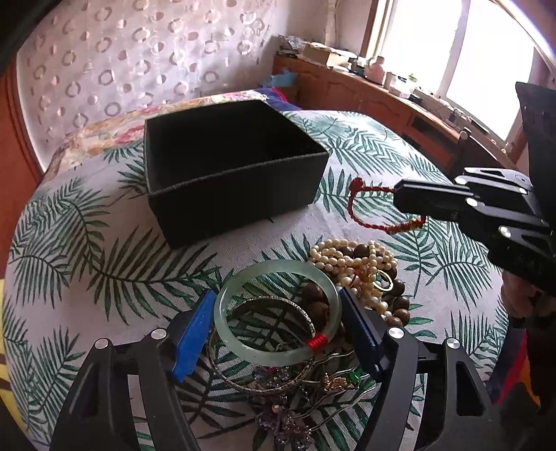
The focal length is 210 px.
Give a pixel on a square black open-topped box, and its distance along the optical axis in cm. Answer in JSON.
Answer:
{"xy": [240, 194], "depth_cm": 13.4}

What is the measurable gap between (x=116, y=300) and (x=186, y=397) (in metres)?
0.082

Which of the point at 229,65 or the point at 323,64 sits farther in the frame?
the point at 229,65

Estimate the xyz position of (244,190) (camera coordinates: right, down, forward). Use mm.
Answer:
(-21, -29, 133)

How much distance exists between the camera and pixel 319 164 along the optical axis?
0.488ft

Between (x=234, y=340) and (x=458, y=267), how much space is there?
0.786 feet

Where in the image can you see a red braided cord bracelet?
(361, 215)

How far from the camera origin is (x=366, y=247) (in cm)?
14.7

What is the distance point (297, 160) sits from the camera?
5.34 inches

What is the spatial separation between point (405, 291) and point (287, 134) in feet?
0.566

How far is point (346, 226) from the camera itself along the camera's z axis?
18.4 cm

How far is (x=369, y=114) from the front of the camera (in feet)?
3.865

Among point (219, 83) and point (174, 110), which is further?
point (219, 83)

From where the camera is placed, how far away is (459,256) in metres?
0.186

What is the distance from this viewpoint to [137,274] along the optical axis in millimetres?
130

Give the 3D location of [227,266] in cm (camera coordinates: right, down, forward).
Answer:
(-3.5, 2.1, 14.6)

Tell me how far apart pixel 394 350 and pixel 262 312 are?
0.282ft

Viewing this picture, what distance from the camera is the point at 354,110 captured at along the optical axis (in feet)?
4.137

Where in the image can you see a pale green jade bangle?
[278, 312]

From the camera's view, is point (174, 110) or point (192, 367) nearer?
point (192, 367)
